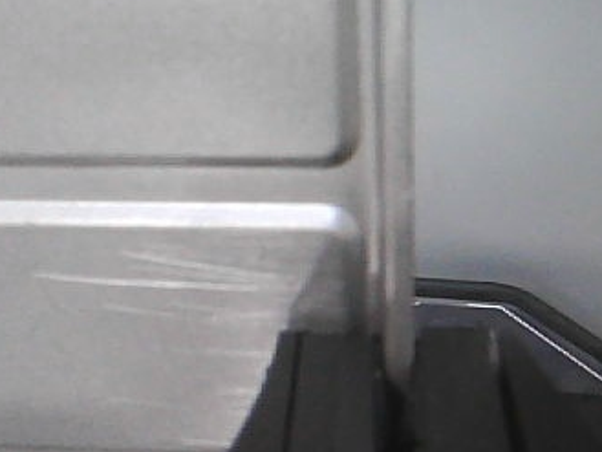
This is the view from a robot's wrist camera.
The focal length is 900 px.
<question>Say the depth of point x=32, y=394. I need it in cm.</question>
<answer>14.4</answer>
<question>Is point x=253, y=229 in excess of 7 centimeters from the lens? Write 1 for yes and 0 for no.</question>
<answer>1</answer>
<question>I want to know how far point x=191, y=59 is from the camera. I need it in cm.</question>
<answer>12.3</answer>
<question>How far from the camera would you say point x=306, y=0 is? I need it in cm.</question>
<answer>11.8</answer>
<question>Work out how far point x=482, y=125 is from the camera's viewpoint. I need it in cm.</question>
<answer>100.2</answer>
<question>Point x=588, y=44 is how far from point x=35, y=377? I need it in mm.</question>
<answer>896</answer>
